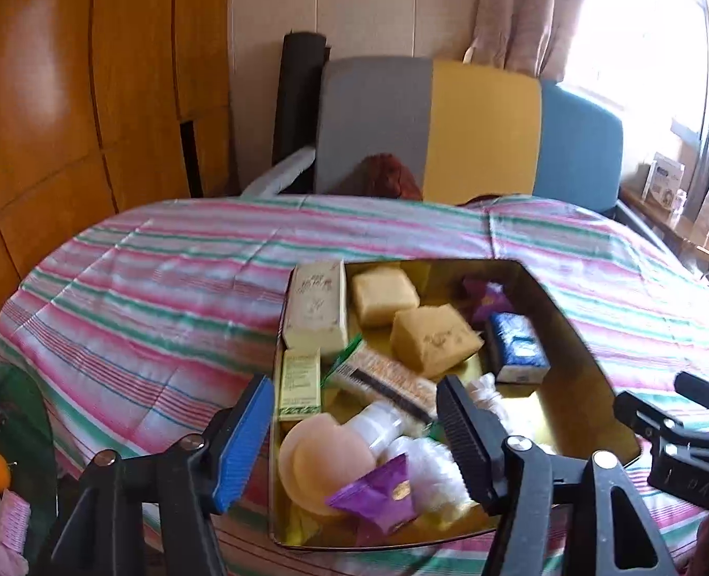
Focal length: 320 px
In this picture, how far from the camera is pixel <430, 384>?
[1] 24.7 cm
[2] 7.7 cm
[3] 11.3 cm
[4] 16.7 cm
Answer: [1] 24.7 cm
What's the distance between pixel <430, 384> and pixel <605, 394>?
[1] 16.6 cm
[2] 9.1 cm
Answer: [1] 16.6 cm
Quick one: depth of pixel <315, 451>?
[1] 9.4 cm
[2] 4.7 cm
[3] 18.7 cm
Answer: [3] 18.7 cm
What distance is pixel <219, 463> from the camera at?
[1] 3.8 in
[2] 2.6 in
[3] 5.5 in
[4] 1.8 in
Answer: [2] 2.6 in
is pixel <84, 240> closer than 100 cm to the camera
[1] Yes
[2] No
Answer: [1] Yes
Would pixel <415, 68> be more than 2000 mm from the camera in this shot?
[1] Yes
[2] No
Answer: [2] No
